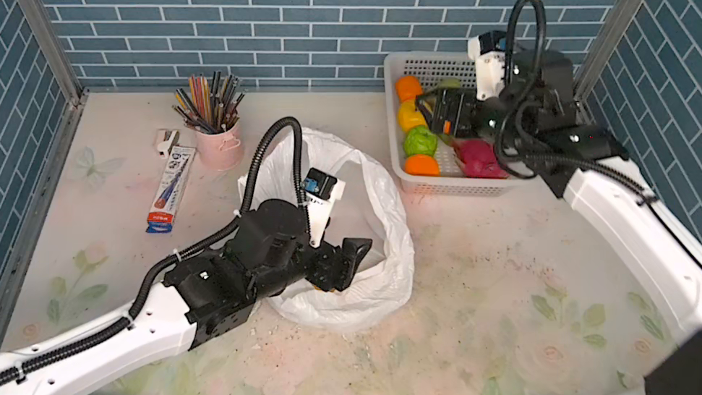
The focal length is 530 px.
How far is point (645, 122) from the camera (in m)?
1.053
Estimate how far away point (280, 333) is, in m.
0.881
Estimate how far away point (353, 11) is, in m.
1.103
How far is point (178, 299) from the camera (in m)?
0.540
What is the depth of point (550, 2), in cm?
110.2
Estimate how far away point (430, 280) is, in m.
0.942
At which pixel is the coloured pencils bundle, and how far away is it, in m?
(200, 101), 1.030 m
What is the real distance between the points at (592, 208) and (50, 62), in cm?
109.6
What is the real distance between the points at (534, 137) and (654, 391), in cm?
26.6
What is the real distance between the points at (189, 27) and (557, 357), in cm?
92.5
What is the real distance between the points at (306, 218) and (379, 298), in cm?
27.1
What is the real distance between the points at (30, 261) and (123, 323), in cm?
58.1
